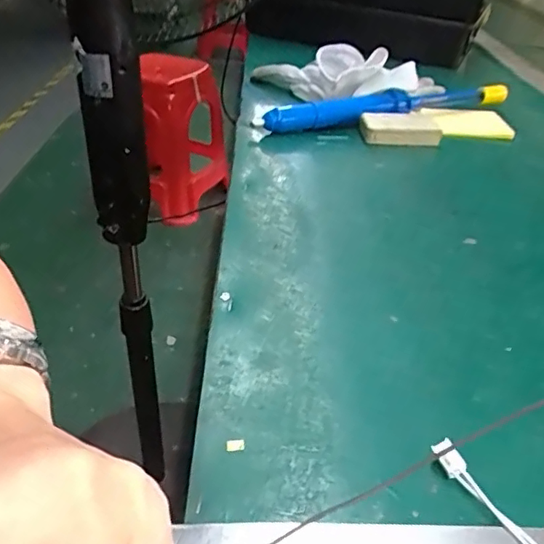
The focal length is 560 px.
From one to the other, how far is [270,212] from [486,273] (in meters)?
0.165

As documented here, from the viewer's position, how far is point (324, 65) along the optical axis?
653 mm

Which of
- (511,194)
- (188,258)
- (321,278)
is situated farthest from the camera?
(188,258)

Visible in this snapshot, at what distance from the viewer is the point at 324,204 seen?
1.506 feet

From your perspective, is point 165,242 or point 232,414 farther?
point 165,242

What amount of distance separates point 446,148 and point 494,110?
14.9 cm

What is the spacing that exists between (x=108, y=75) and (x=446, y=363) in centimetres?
48.7

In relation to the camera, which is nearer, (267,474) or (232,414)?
(267,474)

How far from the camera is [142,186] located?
705 mm

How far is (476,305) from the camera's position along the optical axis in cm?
35.3

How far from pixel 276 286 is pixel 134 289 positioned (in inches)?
19.25

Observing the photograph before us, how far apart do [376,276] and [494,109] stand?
0.394 meters

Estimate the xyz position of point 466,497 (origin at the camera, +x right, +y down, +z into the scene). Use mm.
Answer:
(82, 96, 239)

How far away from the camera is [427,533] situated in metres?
0.223

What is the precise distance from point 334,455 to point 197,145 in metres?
2.083

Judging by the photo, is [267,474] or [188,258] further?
[188,258]

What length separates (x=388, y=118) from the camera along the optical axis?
58.5 cm

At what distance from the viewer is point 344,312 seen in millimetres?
347

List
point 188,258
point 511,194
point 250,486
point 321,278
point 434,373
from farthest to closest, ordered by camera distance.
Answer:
1. point 188,258
2. point 511,194
3. point 321,278
4. point 434,373
5. point 250,486

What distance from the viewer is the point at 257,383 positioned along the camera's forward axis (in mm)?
287

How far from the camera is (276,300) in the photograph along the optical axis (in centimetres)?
35.2

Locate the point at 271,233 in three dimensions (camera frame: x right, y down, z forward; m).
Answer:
(0.000, -0.028, 0.411)

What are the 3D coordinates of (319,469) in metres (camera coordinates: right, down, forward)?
(0.021, 0.086, 0.247)
